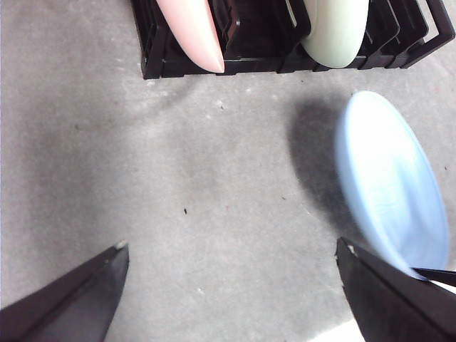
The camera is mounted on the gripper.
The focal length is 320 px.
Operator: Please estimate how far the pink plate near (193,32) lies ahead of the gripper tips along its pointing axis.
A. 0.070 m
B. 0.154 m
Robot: B
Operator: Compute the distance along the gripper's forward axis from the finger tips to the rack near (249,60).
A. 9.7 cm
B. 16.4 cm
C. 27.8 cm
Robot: C
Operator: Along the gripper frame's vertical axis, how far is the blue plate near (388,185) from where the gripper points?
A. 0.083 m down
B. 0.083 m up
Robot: A
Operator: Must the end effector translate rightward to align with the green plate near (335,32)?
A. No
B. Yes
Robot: B
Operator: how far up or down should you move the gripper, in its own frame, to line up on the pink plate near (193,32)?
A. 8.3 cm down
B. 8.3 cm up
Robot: B
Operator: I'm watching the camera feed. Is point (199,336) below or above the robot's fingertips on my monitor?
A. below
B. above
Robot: A
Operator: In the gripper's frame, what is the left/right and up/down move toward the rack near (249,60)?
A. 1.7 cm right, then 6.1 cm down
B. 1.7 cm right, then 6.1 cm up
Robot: B
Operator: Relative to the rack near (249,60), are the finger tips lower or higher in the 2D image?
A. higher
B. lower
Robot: B
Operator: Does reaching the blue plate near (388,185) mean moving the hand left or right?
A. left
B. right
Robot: B
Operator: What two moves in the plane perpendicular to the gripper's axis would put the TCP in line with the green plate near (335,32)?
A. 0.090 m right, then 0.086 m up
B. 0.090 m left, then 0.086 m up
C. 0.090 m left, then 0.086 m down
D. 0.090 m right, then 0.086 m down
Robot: A
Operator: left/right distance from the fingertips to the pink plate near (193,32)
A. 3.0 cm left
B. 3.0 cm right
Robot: A
